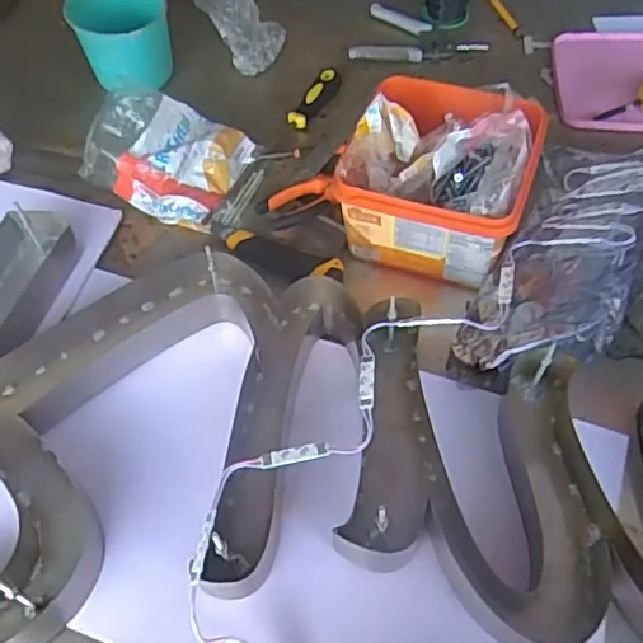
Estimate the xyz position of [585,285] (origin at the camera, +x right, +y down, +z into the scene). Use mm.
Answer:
(248, -34, 662)

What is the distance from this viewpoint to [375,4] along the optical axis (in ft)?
3.50

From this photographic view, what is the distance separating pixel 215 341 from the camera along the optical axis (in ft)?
2.40

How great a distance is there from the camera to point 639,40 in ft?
3.25

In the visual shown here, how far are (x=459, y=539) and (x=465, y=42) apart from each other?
722 millimetres

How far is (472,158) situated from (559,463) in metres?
0.34

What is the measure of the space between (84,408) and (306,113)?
48.6 centimetres

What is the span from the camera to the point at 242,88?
3.267ft

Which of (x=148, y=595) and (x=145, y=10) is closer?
(x=148, y=595)

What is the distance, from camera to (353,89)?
97.2cm

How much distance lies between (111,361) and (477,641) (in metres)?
0.42

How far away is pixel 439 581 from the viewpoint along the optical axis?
1.938 ft

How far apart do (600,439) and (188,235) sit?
0.49 m

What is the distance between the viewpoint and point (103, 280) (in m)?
0.81

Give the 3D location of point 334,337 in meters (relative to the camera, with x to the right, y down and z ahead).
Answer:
(0.014, 0.016, 0.740)

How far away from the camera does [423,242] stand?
732 mm

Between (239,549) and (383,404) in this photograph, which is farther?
(383,404)

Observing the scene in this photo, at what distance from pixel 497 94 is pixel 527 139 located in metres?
0.06

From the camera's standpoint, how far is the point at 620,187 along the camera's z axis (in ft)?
2.42

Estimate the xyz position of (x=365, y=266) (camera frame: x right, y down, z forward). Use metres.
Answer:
(0.049, -0.062, 0.797)

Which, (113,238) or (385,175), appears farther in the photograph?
(113,238)

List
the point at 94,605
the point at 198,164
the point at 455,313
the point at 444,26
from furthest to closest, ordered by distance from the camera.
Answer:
the point at 444,26 > the point at 198,164 > the point at 455,313 > the point at 94,605

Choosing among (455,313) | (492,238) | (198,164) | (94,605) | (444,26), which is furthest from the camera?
(444,26)
